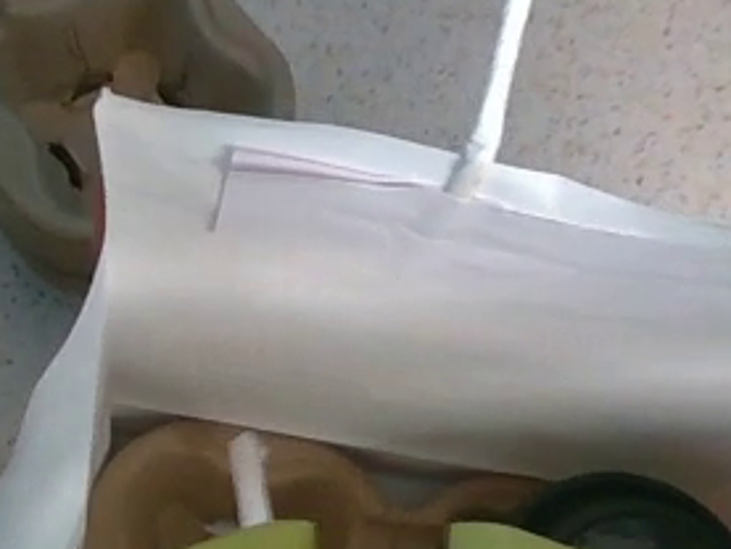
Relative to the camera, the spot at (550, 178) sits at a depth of 6.5in.
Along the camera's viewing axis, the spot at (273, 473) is 14.3in out.
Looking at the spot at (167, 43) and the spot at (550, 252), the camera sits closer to the spot at (550, 252).
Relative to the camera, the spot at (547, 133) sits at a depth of 18.7in.
